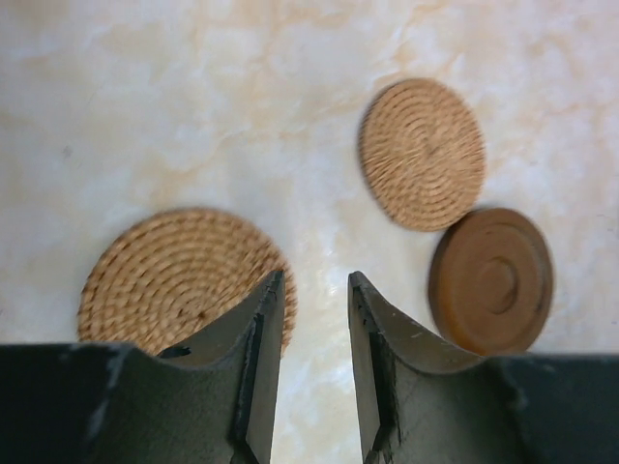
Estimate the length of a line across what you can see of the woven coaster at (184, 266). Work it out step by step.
Physical span ~ 10.3 cm
Edges: (86, 283), (292, 278)
Apparent span = sqrt((292 - 86)**2 + (283 - 278)**2) = 206 px
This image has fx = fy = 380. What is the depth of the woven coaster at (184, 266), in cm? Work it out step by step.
Depth = focal length * physical span / apparent span = 380 * 10.3 / 206 = 19.0 cm
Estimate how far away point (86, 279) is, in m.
0.18
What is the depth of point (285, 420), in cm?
21.7
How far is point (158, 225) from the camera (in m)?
0.19
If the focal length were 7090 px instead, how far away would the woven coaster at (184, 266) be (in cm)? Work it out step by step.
Depth = focal length * physical span / apparent span = 7090 * 10.3 / 206 = 354.5 cm
